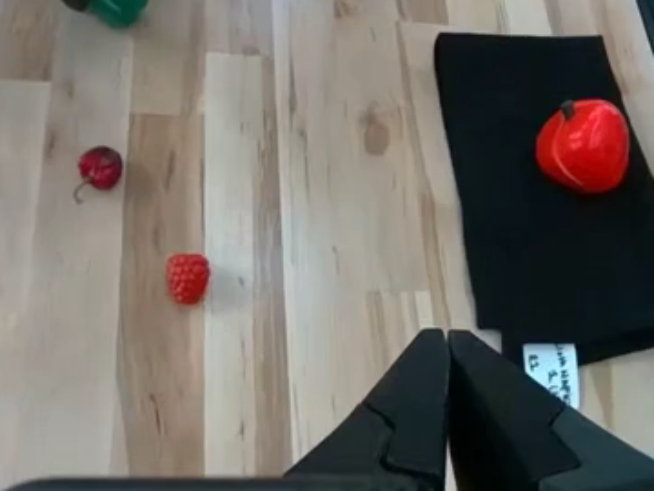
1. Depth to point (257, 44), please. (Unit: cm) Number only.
40.9
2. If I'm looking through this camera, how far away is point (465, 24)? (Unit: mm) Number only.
446
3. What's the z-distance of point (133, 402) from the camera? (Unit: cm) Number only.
31.1
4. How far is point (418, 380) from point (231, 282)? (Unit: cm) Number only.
27.1
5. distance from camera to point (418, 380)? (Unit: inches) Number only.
3.2
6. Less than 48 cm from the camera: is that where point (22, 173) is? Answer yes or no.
yes
